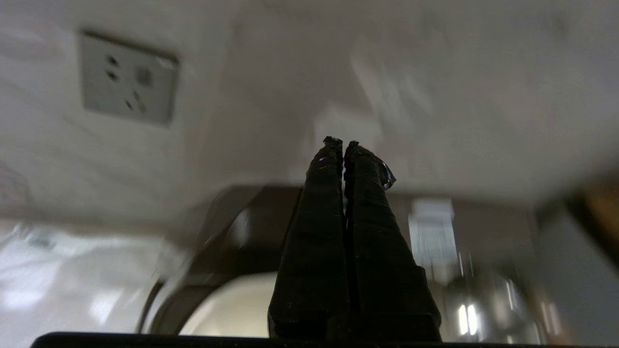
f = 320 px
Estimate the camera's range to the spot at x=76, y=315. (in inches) Its depth is about 16.5 inches.
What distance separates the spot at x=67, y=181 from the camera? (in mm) 401 millimetres from the camera.
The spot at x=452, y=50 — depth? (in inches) 15.5 inches.
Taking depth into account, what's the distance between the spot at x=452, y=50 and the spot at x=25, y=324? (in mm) Around 622 millimetres.
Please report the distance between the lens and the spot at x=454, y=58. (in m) Maybe 0.401 metres.
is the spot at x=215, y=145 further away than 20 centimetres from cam Yes.
